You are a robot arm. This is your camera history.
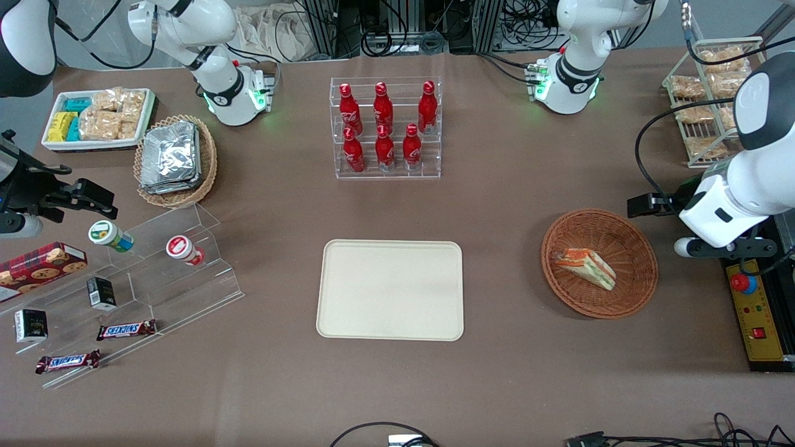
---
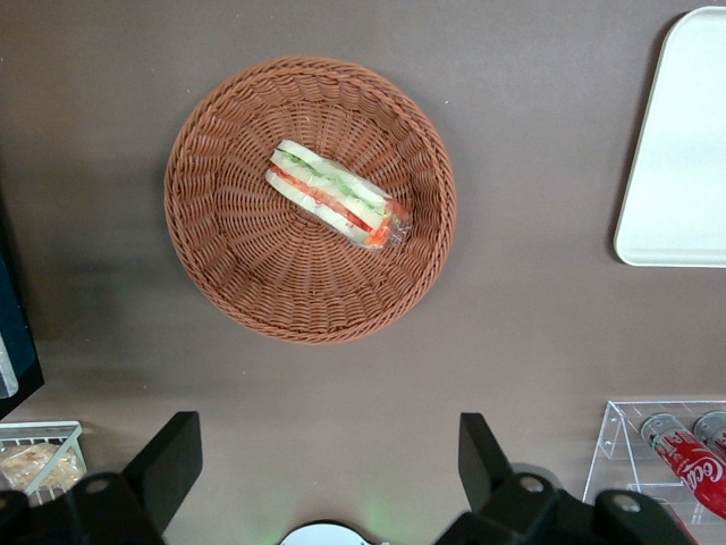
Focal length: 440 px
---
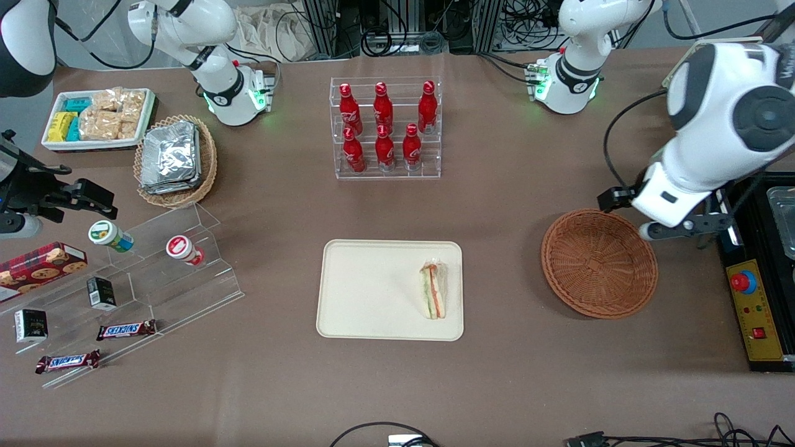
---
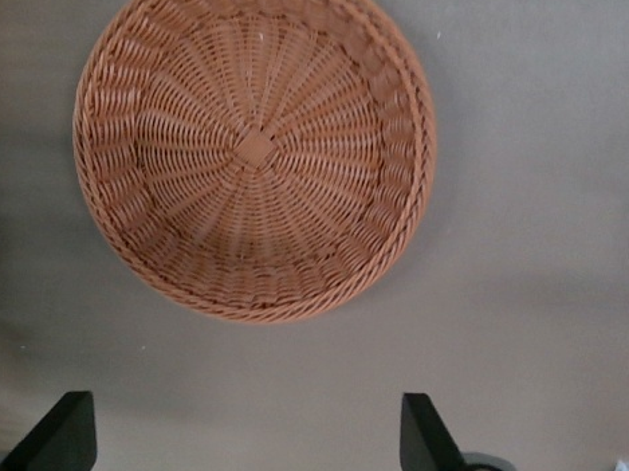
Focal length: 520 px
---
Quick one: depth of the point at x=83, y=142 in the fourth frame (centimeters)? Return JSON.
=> {"result_cm": 41.7}
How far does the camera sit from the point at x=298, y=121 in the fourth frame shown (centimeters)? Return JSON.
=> {"result_cm": 44.2}
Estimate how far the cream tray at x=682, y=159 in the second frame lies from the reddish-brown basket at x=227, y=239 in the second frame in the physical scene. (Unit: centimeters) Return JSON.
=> {"result_cm": 51.4}
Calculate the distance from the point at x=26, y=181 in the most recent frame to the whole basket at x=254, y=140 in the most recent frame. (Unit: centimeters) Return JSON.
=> {"result_cm": 23.0}
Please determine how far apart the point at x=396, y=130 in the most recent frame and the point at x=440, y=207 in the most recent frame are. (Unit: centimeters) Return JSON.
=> {"result_cm": 9.1}
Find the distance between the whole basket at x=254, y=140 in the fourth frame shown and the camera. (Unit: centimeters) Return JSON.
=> {"result_cm": 44.9}
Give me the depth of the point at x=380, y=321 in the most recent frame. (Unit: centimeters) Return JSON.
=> {"result_cm": 50.9}
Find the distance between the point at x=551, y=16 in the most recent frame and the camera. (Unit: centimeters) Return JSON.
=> {"result_cm": 42.2}
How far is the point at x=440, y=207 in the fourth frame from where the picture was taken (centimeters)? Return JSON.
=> {"result_cm": 47.2}
